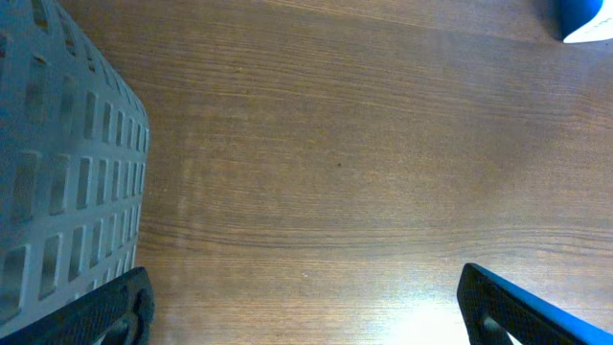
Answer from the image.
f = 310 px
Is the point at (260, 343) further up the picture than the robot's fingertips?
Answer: no
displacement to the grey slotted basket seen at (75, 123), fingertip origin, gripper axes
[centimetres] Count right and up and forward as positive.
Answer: -11.2, 2.9, 7.3
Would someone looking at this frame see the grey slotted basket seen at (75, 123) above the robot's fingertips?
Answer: yes
